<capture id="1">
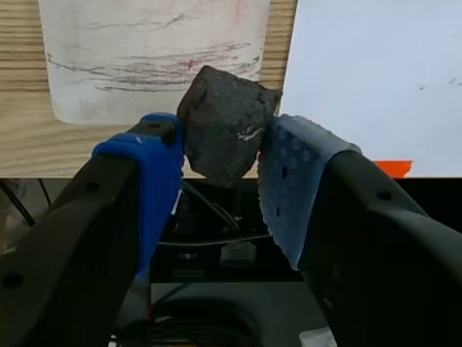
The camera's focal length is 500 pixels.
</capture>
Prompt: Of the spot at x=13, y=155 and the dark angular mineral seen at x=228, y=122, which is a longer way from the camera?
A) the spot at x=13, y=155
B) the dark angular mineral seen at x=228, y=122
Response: A)

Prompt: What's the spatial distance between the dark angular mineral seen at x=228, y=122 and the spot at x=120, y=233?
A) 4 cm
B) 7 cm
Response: A)

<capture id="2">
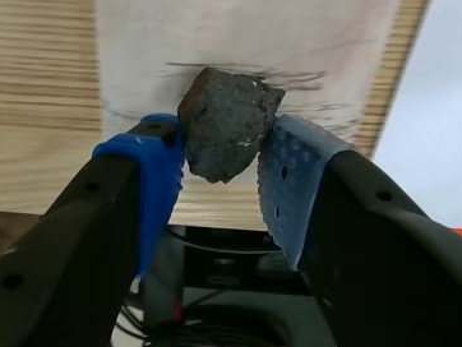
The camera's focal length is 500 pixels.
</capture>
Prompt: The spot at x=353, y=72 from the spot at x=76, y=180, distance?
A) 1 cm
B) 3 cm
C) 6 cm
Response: C)

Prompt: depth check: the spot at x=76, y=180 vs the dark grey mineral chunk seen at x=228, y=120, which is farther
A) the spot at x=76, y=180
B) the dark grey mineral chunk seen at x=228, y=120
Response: B)

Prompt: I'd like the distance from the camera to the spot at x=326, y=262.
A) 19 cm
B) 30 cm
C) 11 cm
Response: C)

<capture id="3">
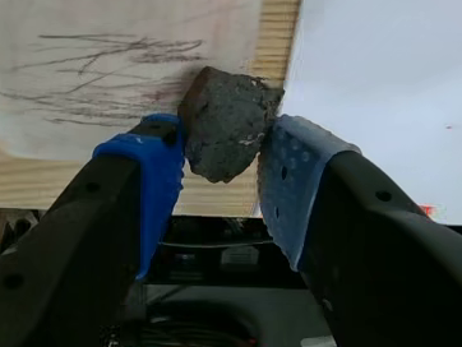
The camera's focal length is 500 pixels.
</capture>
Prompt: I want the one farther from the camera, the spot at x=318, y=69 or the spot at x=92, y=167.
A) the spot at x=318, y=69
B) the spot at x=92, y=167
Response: A)

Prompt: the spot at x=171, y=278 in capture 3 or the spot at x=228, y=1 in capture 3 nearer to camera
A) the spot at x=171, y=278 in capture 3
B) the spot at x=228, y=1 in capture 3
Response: B)

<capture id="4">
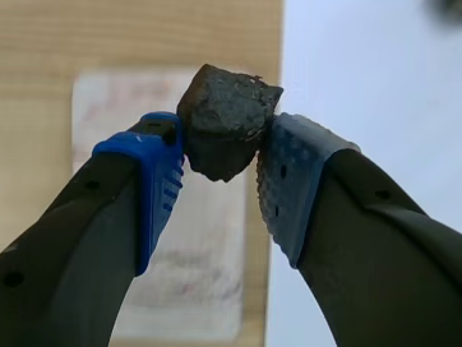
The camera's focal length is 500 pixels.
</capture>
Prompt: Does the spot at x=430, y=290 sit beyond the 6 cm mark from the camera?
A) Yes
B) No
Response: A)

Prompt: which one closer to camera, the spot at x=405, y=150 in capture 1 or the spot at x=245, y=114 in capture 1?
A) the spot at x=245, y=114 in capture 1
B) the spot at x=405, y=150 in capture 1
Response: A)

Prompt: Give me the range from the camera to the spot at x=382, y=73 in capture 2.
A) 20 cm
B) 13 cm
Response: B)

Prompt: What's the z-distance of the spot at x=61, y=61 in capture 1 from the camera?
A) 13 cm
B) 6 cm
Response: A)

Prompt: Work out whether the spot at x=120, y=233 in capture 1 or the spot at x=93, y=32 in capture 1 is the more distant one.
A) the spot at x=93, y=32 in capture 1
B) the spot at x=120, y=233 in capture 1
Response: A)

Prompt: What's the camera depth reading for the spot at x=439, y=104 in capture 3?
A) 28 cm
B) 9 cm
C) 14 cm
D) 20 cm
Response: C)

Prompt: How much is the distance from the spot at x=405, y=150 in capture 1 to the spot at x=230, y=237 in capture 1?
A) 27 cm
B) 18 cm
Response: A)

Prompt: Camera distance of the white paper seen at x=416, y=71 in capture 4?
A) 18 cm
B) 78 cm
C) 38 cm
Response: A)

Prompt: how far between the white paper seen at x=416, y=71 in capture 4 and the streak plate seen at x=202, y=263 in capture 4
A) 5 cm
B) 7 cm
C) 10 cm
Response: C)

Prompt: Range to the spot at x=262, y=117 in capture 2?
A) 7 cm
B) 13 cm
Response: B)

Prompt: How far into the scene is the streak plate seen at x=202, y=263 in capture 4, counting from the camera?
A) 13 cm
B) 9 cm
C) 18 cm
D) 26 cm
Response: C)

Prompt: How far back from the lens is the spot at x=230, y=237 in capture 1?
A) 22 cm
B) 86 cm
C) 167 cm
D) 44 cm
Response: D)

